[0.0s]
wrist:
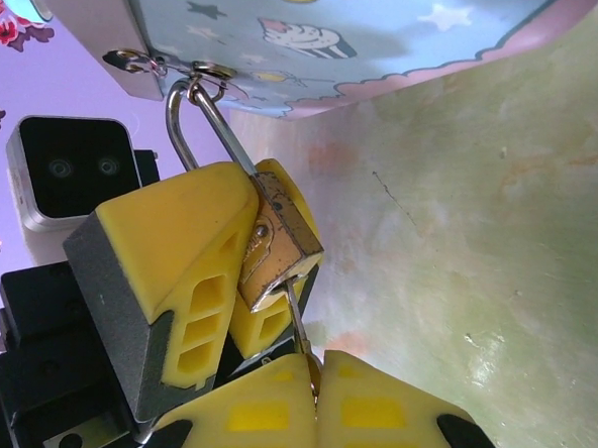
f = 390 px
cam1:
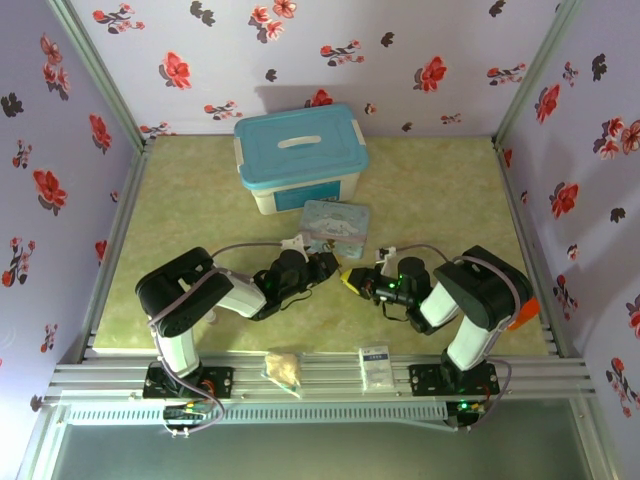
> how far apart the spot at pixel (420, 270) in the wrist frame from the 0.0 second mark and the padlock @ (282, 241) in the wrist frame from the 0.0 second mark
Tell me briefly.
Roughly 67 millimetres in a straight line.
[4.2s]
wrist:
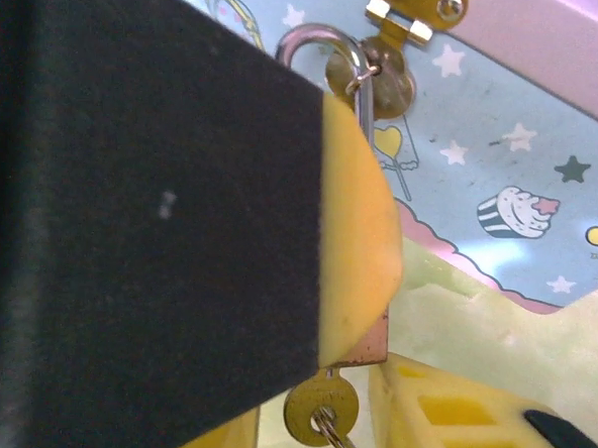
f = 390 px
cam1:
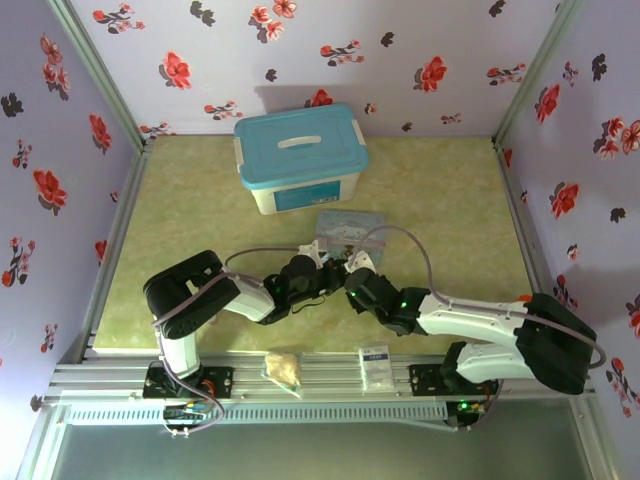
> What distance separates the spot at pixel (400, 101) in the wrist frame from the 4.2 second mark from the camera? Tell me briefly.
Looks like 96 millimetres.
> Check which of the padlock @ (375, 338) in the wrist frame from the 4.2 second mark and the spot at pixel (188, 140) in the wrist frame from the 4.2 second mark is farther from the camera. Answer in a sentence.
It's the padlock @ (375, 338) in the wrist frame from the 4.2 second mark.
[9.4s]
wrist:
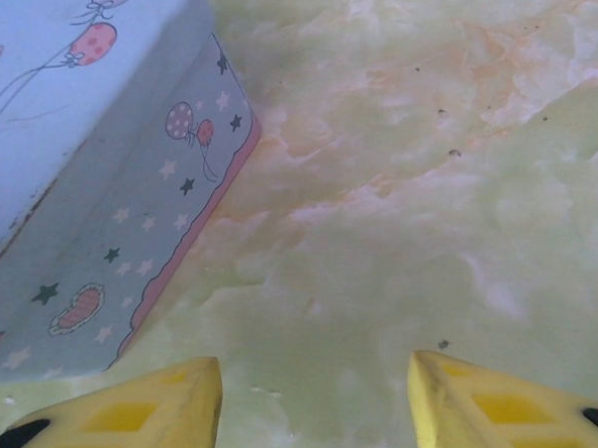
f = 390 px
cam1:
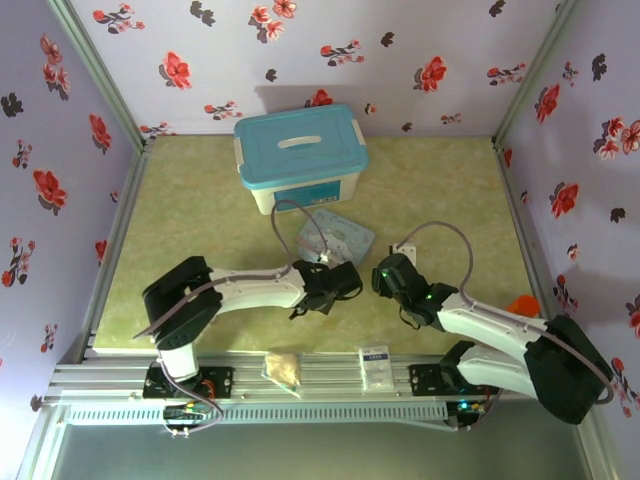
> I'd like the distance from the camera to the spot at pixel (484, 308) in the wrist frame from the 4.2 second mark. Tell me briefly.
Approximately 162 millimetres.
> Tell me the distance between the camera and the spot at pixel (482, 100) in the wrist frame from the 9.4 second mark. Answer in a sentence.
The camera is 156 millimetres from the spot at pixel (482, 100) in the wrist frame from the 9.4 second mark.
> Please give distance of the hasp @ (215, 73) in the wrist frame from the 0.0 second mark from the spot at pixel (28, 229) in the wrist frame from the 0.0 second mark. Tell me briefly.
Close to 103 millimetres.
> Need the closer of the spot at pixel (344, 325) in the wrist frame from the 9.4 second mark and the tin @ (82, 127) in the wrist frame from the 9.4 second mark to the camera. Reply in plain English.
The tin @ (82, 127) in the wrist frame from the 9.4 second mark, it seems.
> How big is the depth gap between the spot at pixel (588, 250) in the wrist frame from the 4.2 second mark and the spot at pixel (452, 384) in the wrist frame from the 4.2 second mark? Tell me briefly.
About 26 millimetres.
